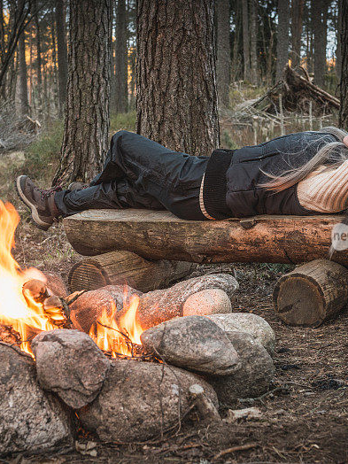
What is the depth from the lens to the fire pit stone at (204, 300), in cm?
349.4
